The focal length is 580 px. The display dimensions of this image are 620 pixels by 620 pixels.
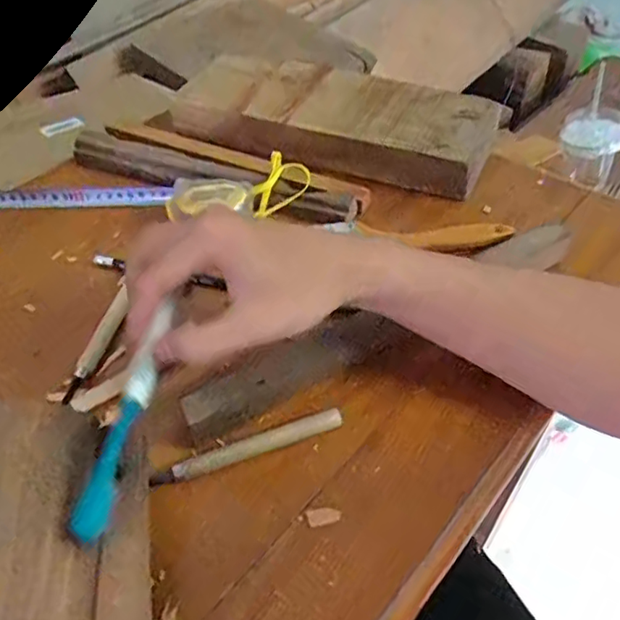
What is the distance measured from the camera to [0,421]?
26.8 cm

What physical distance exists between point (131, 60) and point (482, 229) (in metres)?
0.733

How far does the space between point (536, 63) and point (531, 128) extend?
0.246m

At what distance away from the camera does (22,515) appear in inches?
9.85

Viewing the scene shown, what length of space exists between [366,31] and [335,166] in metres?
0.984

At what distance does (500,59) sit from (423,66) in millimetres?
188

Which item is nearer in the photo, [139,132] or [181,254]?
[181,254]

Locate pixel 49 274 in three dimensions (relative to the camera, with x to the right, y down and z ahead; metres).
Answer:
(-0.209, -0.029, 0.463)

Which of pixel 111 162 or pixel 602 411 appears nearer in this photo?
pixel 602 411

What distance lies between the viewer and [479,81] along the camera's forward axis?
123.5cm

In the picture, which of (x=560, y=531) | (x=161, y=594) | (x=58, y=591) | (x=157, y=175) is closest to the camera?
(x=58, y=591)

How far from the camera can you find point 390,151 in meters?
0.502

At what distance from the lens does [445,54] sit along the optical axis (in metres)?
1.270

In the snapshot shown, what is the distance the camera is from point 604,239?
50.4 centimetres

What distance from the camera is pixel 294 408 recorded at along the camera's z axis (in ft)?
1.215

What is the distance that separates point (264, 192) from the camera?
0.501m

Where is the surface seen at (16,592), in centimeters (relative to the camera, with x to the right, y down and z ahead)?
(-11.7, 11.2, 23.0)

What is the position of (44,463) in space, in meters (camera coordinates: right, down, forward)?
(-0.125, 0.072, 0.271)

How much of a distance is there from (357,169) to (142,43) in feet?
2.299

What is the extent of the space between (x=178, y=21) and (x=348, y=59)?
0.317 metres

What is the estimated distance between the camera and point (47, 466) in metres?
0.271

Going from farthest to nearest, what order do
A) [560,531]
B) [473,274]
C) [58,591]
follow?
[560,531] > [473,274] > [58,591]

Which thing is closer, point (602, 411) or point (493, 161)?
point (602, 411)
